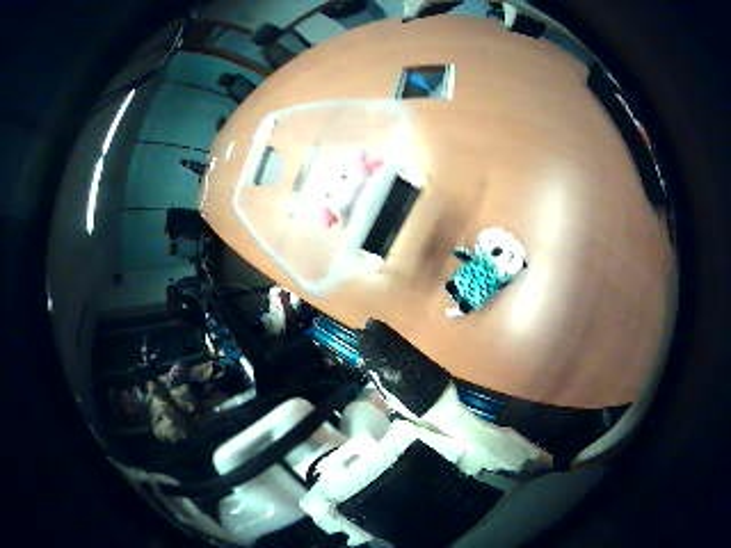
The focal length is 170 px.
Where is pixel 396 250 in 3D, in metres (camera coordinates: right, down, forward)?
(0.073, -0.042, 0.363)

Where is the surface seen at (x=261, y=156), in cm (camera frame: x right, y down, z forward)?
(-28.7, -32.3, 39.0)

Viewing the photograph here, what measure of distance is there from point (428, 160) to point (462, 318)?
1.078 feet

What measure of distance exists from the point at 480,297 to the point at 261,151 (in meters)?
0.622

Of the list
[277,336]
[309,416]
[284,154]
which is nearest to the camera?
[309,416]

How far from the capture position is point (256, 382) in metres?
0.603

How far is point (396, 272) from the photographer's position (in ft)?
1.201

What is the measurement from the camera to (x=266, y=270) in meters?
0.653

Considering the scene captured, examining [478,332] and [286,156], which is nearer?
[478,332]

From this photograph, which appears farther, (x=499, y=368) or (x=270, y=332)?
(x=270, y=332)

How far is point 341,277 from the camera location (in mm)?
244

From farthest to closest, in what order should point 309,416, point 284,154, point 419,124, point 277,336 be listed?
point 277,336 > point 284,154 > point 419,124 > point 309,416

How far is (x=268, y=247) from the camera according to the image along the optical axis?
0.315 meters

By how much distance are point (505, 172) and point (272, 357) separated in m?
0.985

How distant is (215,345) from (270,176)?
1181 mm

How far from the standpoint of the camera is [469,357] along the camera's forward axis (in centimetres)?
28.8

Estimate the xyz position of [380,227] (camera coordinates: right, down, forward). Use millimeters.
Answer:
(27, -62, 248)

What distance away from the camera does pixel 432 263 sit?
0.324m

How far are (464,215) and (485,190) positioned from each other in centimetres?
6.5

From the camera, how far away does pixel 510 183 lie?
0.232 metres

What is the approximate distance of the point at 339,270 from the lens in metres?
0.228

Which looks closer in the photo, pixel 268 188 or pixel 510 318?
pixel 510 318

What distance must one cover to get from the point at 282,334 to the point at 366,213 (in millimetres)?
1463
